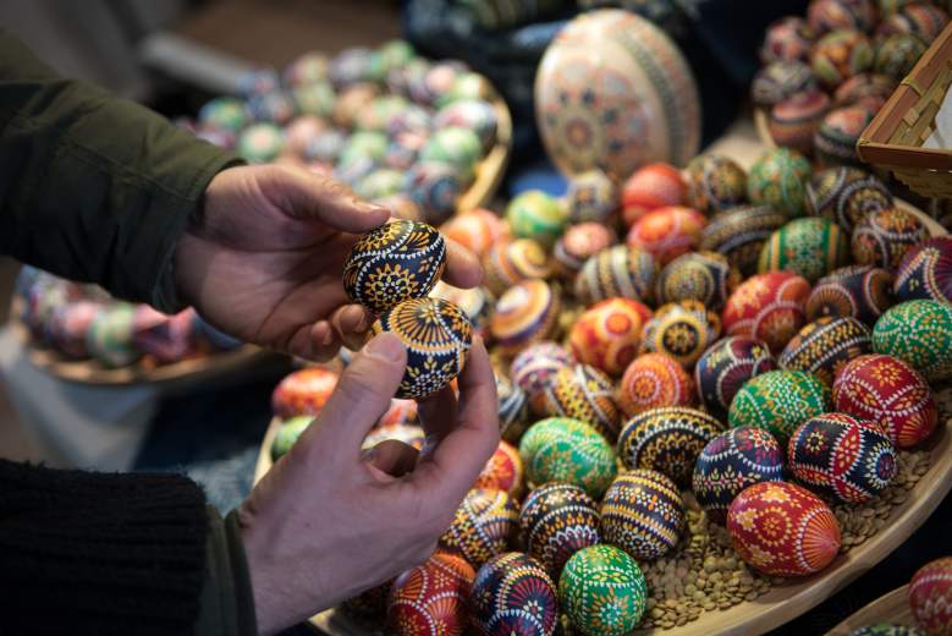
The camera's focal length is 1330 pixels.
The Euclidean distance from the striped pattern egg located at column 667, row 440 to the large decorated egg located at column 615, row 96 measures thirty-one centimetres.
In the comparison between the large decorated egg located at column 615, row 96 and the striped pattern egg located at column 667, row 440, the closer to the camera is the striped pattern egg.
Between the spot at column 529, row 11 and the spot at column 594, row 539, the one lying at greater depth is the spot at column 529, row 11.
